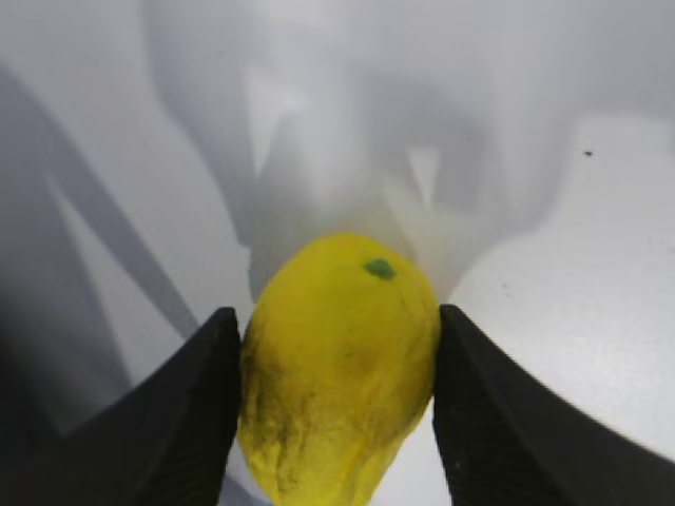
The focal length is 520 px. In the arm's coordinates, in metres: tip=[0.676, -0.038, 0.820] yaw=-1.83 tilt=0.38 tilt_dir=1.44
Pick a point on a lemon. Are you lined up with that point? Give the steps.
Lemon: pixel (338, 359)
Spot straight below the gripper: (334, 342)
Gap right in the image ~ 0.005 m
Gap up in the image ~ 0.007 m, after correcting for the viewing angle (in raw pixels, the point is below the landing spot)
Image right, in the arm's axes = (cos(yaw), sin(yaw)) = (cos(-1.83), sin(-1.83)) = (-0.256, -0.967)
Image up, in the arm's axes = (-sin(yaw), cos(yaw)) = (0.967, -0.256)
Move = gap right * image right + gap up * image up = 0.005 * (-0.256, -0.967) + 0.007 * (0.967, -0.256) = (0.005, -0.007) m
Target = tip + move = (0.676, -0.038) + (0.005, -0.007) = (0.681, -0.045) m
Distance to move = sqrt(0.005**2 + (-0.007)**2) = 0.009 m
Lined up (within 0.02 m)? 0.009 < 0.02, so yes
